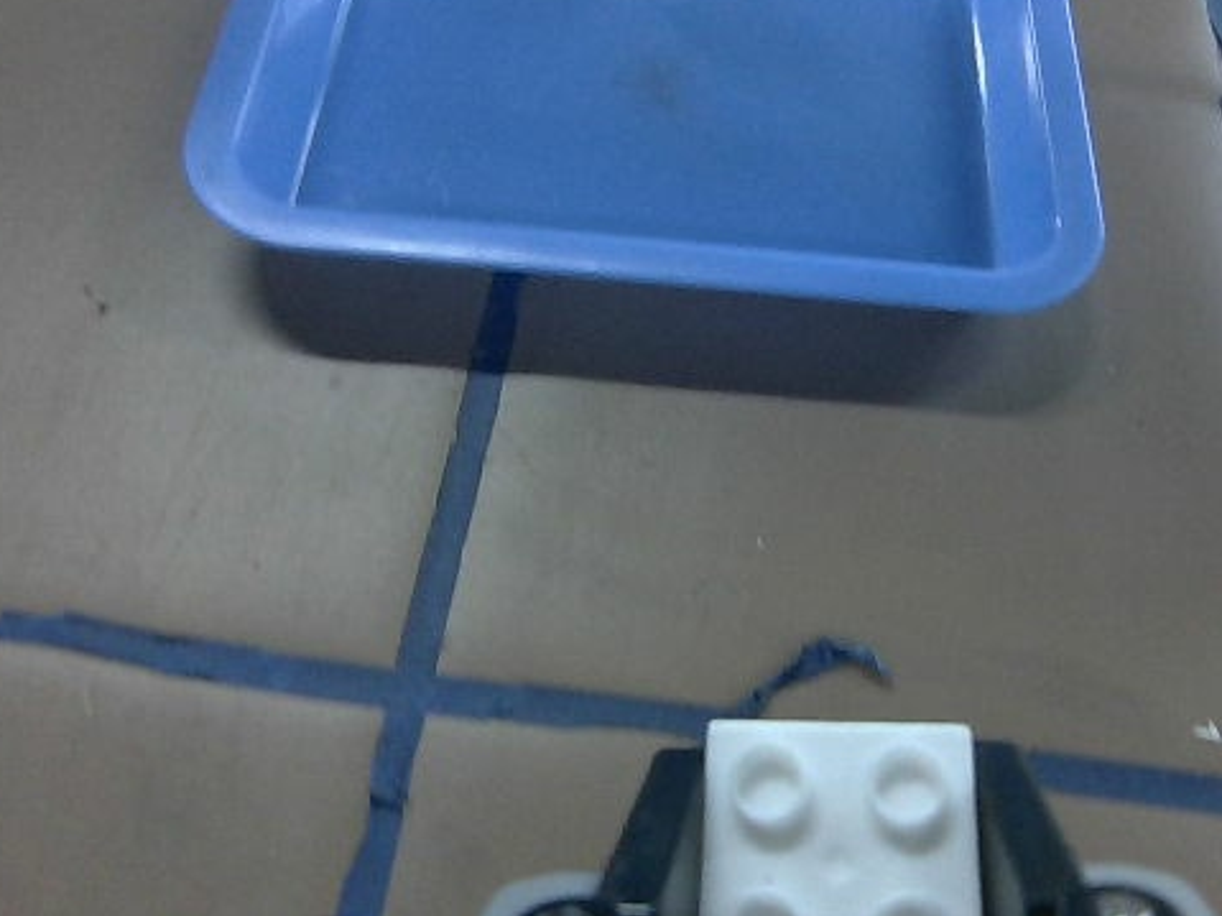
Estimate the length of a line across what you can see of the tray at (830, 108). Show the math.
Actual size: about 26.6 cm
Opposite edges: (218, 44), (1072, 44)
Size in pixels = 1072 - 218 = 854 px
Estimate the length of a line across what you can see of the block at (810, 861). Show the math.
Actual size: about 3.1 cm
Opposite edges: (705, 861), (978, 861)
Size in pixels = 978 - 705 = 273 px
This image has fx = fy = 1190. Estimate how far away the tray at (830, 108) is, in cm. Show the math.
Distance from the camera = focal length * actual size / size in pixels = 1190 * 26.6 / 854 = 37.1 cm
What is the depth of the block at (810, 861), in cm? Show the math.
Distance from the camera = focal length * actual size / size in pixels = 1190 * 3.1 / 273 = 13.5 cm
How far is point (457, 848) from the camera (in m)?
0.27
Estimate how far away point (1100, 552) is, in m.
0.33
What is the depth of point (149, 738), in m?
0.28
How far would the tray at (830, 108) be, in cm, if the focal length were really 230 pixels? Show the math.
Distance from the camera = focal length * actual size / size in pixels = 230 * 26.6 / 854 = 7.2 cm
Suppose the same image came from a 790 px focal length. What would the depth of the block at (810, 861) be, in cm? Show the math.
Distance from the camera = focal length * actual size / size in pixels = 790 * 3.1 / 273 = 9.0 cm
